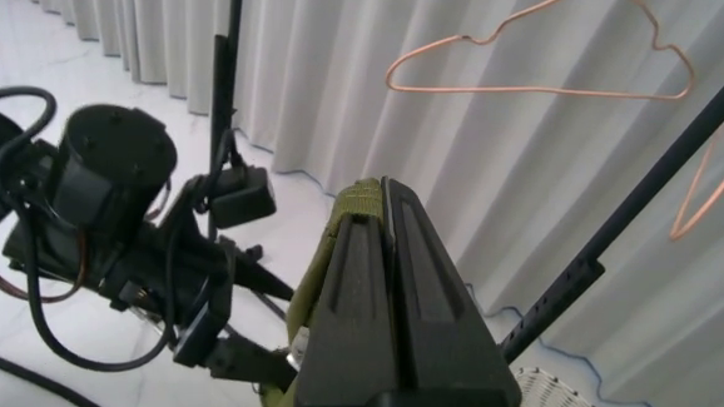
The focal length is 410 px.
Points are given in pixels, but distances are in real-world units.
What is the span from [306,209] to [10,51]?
1.673m

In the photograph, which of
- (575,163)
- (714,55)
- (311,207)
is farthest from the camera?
(311,207)

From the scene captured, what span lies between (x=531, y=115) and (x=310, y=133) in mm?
841

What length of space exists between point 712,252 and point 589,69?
0.551m

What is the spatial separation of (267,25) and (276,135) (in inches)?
16.06

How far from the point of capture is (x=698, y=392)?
1135 millimetres

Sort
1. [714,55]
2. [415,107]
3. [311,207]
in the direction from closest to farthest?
[714,55], [415,107], [311,207]

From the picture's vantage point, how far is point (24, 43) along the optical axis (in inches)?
75.61

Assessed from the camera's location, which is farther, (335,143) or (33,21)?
(33,21)

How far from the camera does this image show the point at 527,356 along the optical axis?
1339 millimetres

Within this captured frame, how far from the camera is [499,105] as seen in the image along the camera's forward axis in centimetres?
114.9

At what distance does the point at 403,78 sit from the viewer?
1.235 metres

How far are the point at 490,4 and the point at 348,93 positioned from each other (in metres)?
0.529

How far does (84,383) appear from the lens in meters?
0.896

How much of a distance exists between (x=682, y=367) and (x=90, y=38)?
2.899 m

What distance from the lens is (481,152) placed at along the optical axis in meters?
1.237

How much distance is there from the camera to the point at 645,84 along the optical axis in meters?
0.930

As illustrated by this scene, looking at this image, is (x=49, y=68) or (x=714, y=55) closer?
(x=714, y=55)

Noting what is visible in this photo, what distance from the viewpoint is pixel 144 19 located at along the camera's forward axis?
1769 mm

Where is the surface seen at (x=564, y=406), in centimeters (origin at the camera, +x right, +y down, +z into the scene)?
(37.4, 37.6, 74.7)

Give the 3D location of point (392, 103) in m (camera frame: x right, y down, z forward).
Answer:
(0.097, -0.321, 1.288)

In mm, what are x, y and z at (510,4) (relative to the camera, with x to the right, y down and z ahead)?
(370, -498, 1011)

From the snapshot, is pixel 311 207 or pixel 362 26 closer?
pixel 362 26
